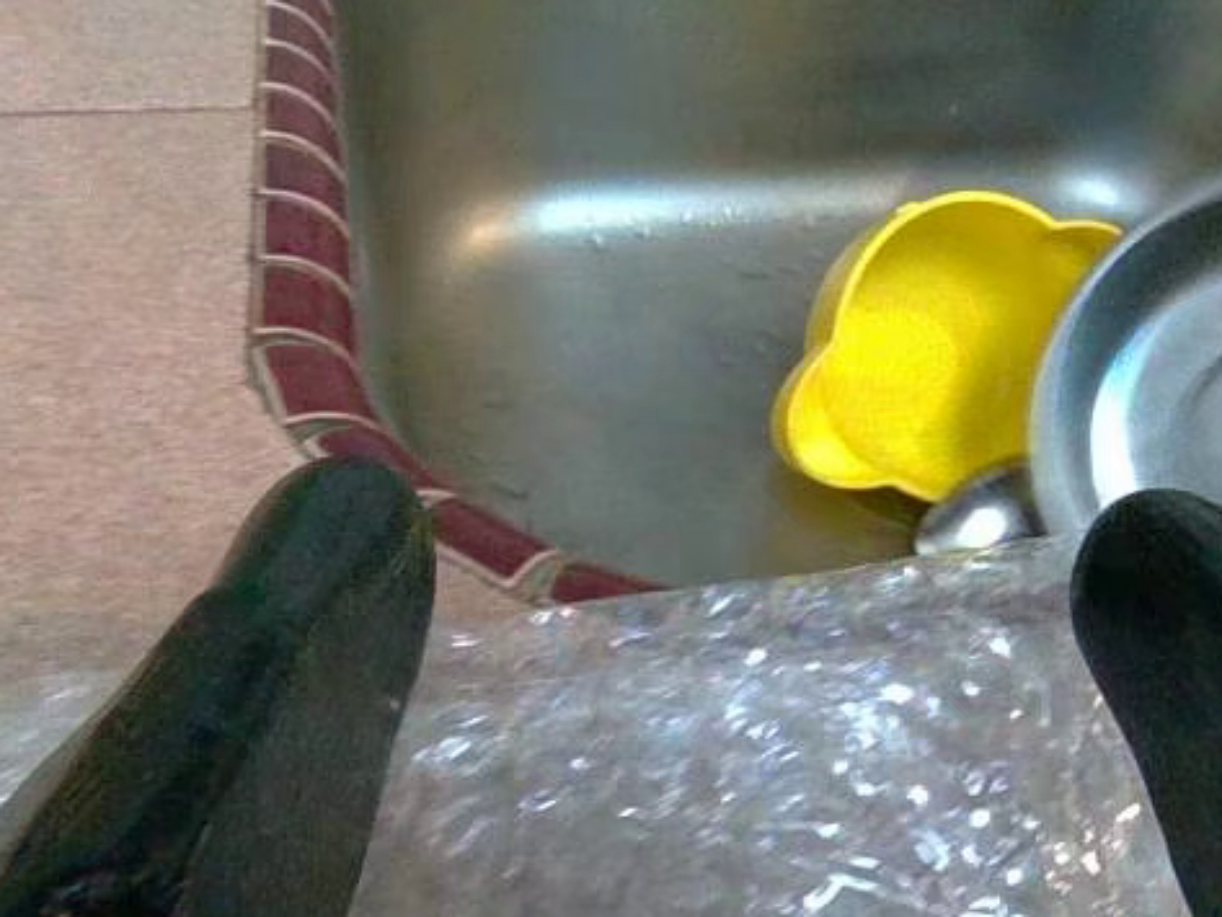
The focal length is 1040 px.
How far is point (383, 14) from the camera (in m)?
0.316
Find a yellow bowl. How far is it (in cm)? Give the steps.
Location: (905, 393)
Endpoints: (872, 487), (997, 194)
Apparent span = √((997 − 872)² + (487 − 194)²) = 319 px
True span ≈ 10.7 cm
Depth = focal length × true span ÷ apparent span = 1040 × 10.7 ÷ 319 = 34.9 cm
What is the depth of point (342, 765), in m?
0.079
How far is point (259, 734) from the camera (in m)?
0.065
